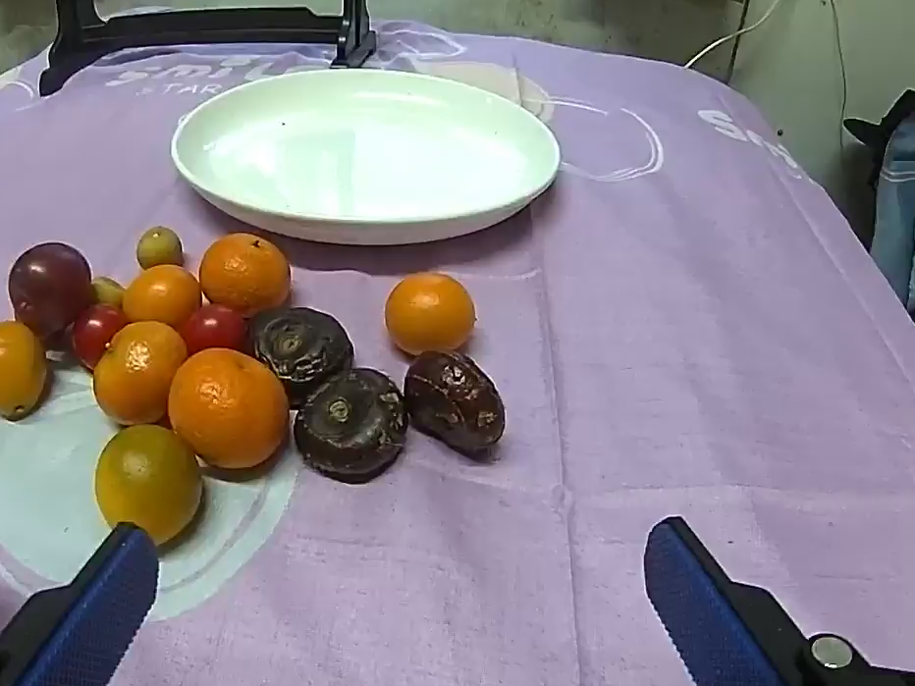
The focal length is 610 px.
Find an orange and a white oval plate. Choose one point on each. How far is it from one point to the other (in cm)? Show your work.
Orange: at (229, 400), depth ~ 20.4 cm
White oval plate: at (332, 157), depth ~ 41.0 cm
Gap in the image plane ~ 15.6 cm
Depth gap = 41.0 - 20.4 = 20.6 cm
Distance = sqrt(gap in the image plane**2 + depth gap**2) = sqrt(15.6**2 + 20.6**2) = 25.8 cm
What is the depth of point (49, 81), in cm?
54.7
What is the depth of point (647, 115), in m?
0.497
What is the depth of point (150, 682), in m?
0.160
